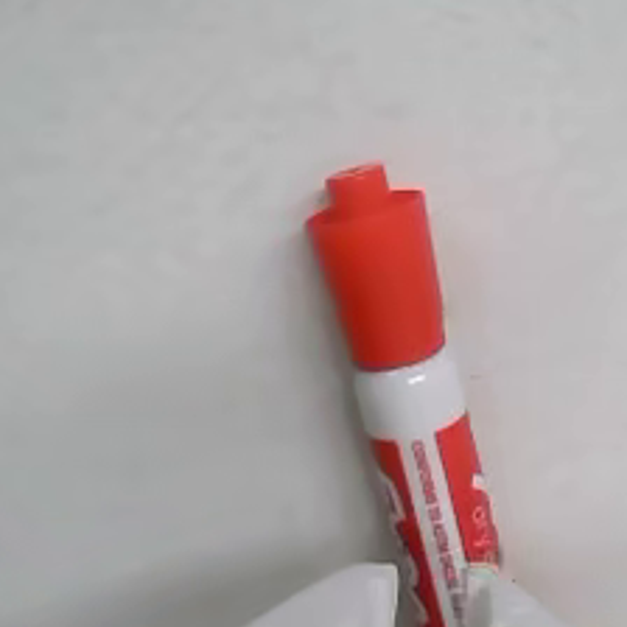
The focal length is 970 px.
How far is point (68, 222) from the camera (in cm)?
13.6
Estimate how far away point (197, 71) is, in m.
0.130
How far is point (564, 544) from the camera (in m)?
0.166
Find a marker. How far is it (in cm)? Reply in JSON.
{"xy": [373, 247], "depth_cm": 12.8}
